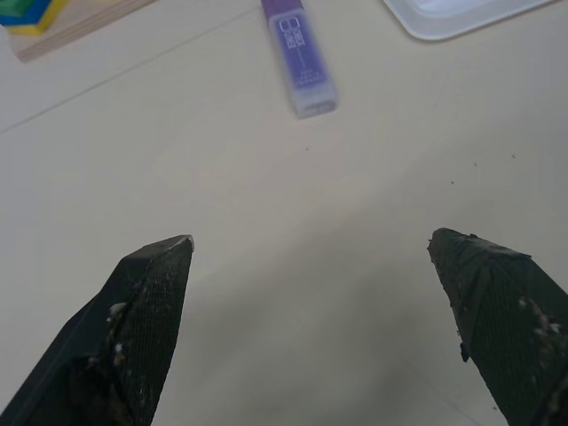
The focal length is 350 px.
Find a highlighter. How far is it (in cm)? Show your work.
Location: (300, 59)
Opposite edges: (282, 60), (317, 49)
Span in the image = √((317 − 282)² + (60 − 49)²) = 37 px
Real span ≈ 2.2 cm
Depth = focal length × real span ÷ span in the image = 350 × 2.2 ÷ 37 = 20.8 cm
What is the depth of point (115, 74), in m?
0.261
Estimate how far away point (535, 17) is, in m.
0.209
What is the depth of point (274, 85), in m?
0.225
